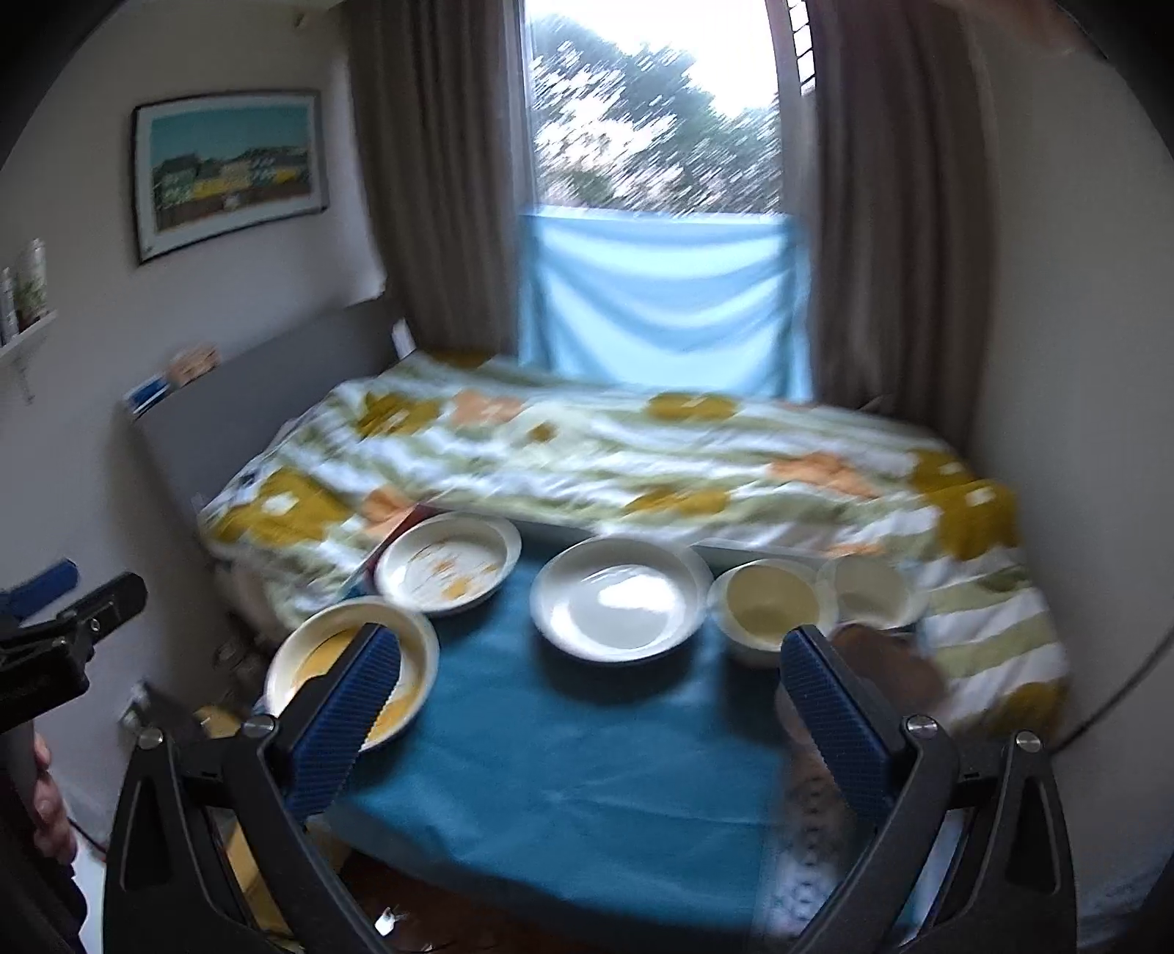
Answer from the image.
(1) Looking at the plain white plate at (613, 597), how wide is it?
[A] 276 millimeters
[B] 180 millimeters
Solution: [B] 180 millimeters
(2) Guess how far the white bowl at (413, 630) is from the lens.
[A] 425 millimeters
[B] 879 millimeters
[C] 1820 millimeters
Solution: [A] 425 millimeters
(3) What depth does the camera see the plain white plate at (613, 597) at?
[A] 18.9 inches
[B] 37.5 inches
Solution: [A] 18.9 inches
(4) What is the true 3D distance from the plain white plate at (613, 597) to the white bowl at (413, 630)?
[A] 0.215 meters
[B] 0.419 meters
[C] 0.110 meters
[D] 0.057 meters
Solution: [A] 0.215 meters
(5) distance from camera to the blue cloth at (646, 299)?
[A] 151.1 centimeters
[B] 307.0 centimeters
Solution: [A] 151.1 centimeters
